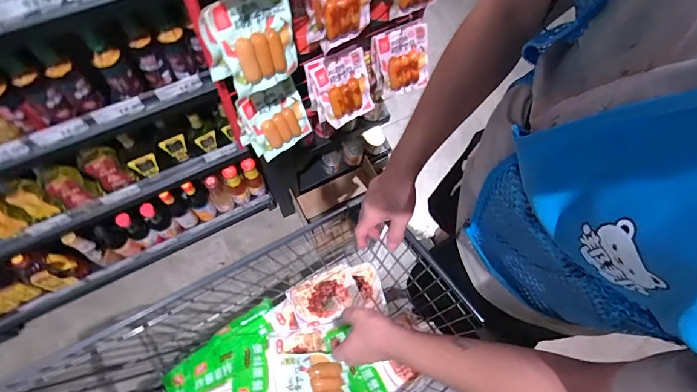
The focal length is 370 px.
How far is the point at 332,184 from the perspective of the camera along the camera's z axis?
53.40 inches

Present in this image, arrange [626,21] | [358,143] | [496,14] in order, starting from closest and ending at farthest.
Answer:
1. [626,21]
2. [496,14]
3. [358,143]

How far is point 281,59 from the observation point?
622 mm

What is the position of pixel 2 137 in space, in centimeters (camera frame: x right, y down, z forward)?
(-65.8, -11.1, 70.2)

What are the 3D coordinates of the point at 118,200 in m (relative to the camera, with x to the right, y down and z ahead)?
(-0.611, 0.012, 0.984)

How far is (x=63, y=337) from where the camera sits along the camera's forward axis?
4.029 ft

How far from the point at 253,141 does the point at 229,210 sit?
1.731 feet

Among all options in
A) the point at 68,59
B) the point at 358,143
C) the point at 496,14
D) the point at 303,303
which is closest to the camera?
the point at 496,14

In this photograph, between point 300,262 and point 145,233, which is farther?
point 300,262

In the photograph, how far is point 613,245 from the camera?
219 millimetres

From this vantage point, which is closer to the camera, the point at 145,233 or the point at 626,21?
the point at 626,21

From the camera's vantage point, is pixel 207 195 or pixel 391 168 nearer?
pixel 391 168

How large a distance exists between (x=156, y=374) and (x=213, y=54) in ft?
2.28

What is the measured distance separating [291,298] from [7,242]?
72.4 centimetres

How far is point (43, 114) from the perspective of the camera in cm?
69.4

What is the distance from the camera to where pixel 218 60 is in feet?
2.01

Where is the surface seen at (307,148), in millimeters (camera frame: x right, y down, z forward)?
(-131, -150, 1166)

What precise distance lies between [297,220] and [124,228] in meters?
0.60

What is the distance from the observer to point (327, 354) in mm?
798

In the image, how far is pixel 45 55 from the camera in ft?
2.02

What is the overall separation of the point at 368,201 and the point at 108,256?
97.2cm

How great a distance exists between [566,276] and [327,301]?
0.56 metres

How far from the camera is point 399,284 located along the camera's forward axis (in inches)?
34.59
